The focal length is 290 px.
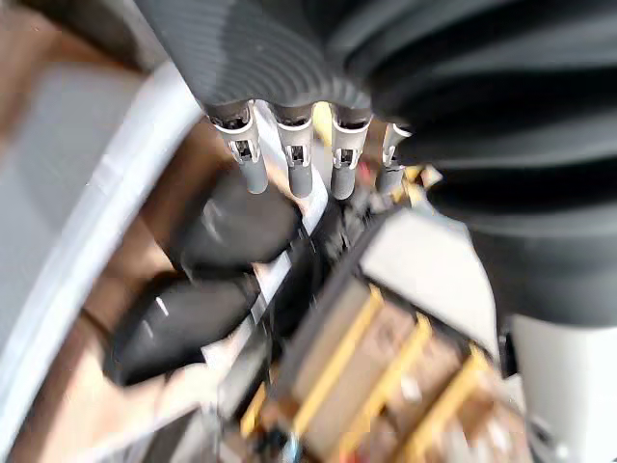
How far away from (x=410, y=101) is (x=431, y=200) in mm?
34

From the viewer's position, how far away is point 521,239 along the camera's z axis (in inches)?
3.06

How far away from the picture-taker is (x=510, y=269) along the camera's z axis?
89 millimetres

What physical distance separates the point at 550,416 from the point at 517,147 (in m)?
0.119

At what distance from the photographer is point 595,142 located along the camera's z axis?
0.159ft

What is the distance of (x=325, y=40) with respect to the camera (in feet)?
0.205

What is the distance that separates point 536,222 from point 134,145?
28.2 centimetres

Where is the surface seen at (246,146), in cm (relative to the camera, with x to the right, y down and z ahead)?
(-2.8, -3.7, 11.6)

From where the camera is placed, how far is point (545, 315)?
0.092 meters

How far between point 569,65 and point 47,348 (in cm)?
37.0

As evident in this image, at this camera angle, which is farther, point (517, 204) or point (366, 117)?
point (366, 117)

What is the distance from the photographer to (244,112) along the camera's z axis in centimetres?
9.9

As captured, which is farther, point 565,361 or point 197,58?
point 565,361

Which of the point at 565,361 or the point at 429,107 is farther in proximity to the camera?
the point at 565,361

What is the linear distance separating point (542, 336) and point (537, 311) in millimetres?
13

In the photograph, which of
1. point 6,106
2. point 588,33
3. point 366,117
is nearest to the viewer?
point 588,33

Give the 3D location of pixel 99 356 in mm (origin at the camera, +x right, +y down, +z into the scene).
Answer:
(-229, 123, 310)

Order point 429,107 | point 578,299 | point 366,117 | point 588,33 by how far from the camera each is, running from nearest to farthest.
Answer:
point 588,33
point 429,107
point 578,299
point 366,117

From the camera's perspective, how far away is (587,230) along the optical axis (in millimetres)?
67

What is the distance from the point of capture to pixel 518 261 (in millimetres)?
85

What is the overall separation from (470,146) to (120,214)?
0.276 meters

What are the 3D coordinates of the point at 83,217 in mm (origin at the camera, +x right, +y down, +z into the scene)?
(-213, -20, 267)

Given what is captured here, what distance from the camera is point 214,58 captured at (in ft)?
0.243
